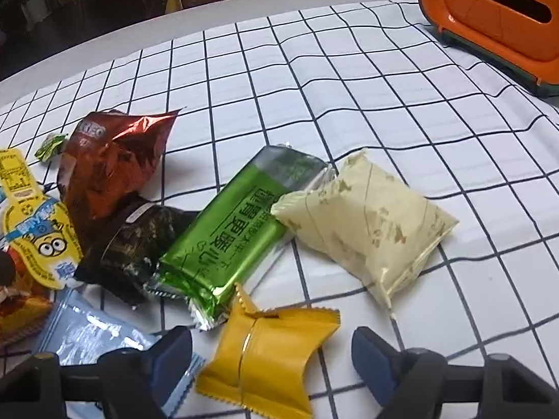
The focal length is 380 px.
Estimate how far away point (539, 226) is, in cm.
19.2
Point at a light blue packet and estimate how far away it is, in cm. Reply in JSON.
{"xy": [93, 336], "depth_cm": 16.8}
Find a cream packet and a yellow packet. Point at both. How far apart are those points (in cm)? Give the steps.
Cream packet: pixel (372, 225), depth: about 16.1 cm
Yellow packet: pixel (271, 362), depth: about 15.1 cm
Offset across the image: about 7.2 cm
Depth offset = 16.1 - 15.1 = 1.0 cm
Total distance = sqrt(offset across the image^2 + depth offset^2) = sqrt(7.2^2 + 1.0^2) = 7.3 cm
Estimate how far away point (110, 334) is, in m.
0.170
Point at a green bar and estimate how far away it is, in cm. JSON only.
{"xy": [230, 234], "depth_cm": 19.3}
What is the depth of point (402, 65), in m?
0.299
